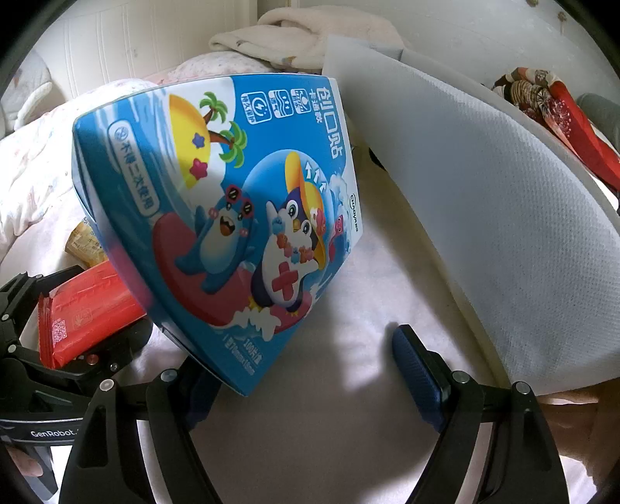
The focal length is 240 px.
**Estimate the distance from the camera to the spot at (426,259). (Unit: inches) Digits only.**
5.4

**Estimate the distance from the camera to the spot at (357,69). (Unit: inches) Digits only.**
5.1

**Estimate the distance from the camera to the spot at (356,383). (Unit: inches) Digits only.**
3.8

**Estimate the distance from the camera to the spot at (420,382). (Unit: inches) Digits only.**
3.0

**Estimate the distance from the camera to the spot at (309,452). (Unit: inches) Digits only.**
3.0

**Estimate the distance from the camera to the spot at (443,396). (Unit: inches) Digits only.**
2.5

